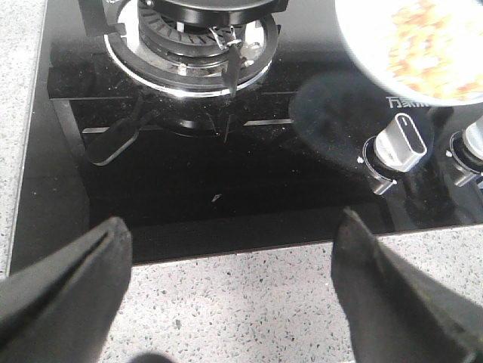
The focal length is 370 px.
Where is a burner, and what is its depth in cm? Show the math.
Location: (179, 60)
Opposite edges: (105, 42), (271, 61)
Size in the image = sqrt((271 - 105)^2 + (61 - 42)^2) = 167 px
Physical size: about 16.4 cm
Depth = focal length * physical size / size in the image = 370 * 16.4 / 167 = 36.3 cm
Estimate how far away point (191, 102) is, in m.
0.349
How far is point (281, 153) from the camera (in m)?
0.333
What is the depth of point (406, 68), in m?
0.296
